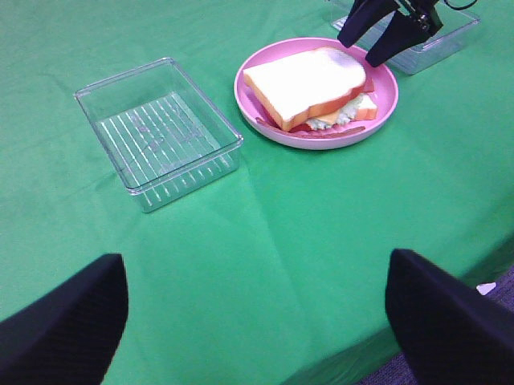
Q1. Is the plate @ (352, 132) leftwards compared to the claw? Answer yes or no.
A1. no

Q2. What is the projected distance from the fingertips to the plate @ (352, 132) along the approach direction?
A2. ~0.352 metres

